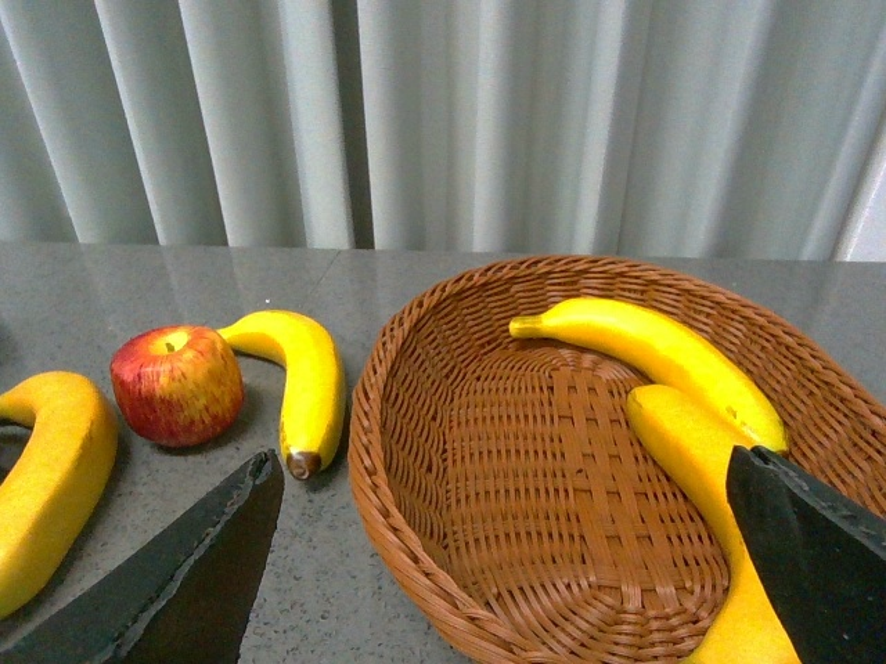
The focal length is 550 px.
**What's the depth of the wicker basket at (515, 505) in this frame in inches?**
Seen from the camera, the wicker basket lies at a depth of 11.2 in.

**How far are the tips of the gripper jaws from the apple in inches?**
The gap from the gripper tips to the apple is around 10.4 in.

**How far do I shift left or right to line up with the wicker basket in inches?**
Laterally, the wicker basket lies away from the gripper tips by 1.1 in to the right.

**Figure out whether the banana at (50, 491) lies left or right of the hand.**
In this image, the banana at (50, 491) sits on the gripper's left.

